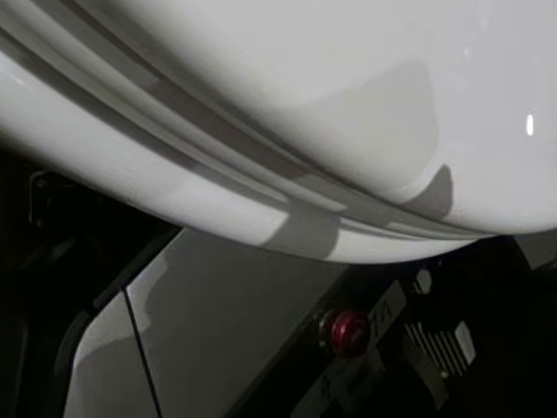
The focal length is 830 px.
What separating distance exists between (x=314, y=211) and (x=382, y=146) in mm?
30

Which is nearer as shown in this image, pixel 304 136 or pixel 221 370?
pixel 304 136

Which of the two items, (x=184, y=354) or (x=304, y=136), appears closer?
(x=304, y=136)

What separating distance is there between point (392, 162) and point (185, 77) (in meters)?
0.04

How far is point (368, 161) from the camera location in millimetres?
140

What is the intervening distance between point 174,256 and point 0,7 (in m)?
0.26

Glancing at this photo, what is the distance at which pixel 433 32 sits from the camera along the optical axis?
14.6cm

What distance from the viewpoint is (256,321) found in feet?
1.33

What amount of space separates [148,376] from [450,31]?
254 mm

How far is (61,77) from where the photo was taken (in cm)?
12.9

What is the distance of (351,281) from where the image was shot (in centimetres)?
45.7

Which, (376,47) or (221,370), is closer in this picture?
(376,47)

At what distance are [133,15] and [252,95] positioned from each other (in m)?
0.02

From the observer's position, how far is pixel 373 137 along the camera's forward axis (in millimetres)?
139

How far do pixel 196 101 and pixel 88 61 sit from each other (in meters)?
0.02

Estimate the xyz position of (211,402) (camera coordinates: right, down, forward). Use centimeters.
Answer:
(-3.3, 9.2, 39.1)

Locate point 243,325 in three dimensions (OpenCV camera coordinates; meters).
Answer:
(-0.018, 0.057, 0.401)

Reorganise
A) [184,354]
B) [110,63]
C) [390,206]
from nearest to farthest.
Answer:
[110,63] < [390,206] < [184,354]

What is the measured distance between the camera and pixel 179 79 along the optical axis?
0.385ft

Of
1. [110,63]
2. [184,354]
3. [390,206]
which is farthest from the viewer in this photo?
[184,354]

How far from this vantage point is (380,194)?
0.15 meters

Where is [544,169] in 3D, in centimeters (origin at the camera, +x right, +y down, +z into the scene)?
(5.7, -0.8, 18.3)

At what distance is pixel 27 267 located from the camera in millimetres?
383
